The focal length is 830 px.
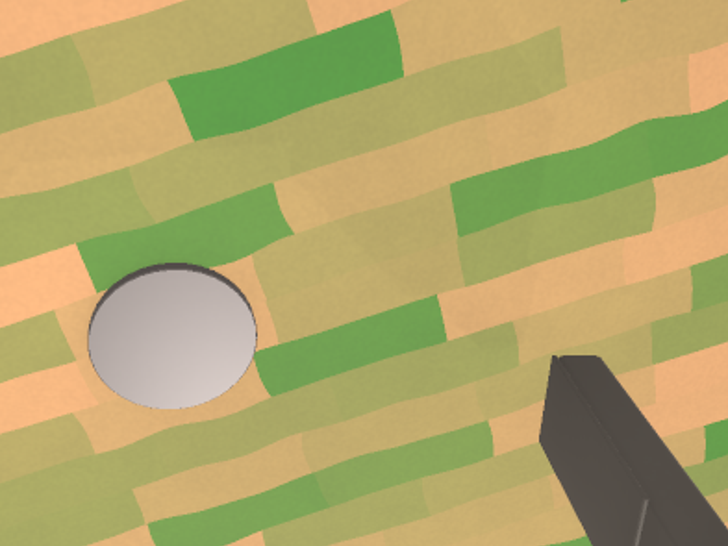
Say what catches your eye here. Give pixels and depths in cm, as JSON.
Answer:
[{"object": "coin", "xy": [171, 335], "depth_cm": 11.6}]

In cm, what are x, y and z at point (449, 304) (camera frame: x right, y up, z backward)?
(1.2, -0.5, -12.7)

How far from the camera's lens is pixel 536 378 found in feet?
0.454

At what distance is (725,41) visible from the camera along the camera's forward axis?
0.382 feet

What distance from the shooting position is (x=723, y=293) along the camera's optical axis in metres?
0.138

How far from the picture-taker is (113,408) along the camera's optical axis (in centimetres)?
12.2

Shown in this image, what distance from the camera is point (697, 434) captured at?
153 mm

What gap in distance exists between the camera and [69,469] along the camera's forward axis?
12.6 cm

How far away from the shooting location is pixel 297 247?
4.57 inches

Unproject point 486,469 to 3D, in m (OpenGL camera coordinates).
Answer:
(0.020, -0.033, -0.146)

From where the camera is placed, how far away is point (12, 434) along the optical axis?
120 millimetres
